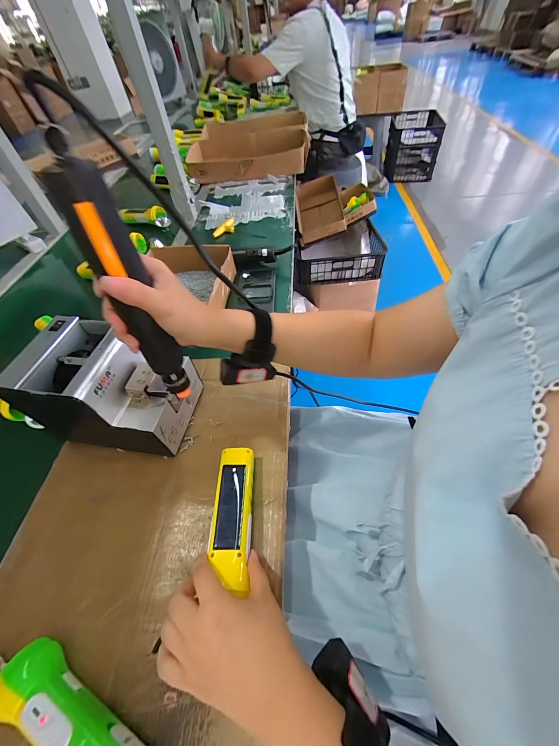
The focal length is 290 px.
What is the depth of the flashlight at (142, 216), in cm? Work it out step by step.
Edge pixels: (119, 213), (170, 219)
Real size across the view ~ 15.4 cm
Size in pixels = sqrt((170 - 119)**2 + (219 - 213)**2) = 51 px
Depth = focal length * real size / size in pixels = 290 * 15.4 / 51 = 87.6 cm
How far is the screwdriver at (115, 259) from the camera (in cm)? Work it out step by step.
Edge pixels: (46, 130), (188, 393)
Real size across the view ~ 27.9 cm
Size in pixels = sqrt((188 - 46)**2 + (393 - 130)**2) = 299 px
Depth = focal length * real size / size in pixels = 290 * 27.9 / 299 = 27.1 cm
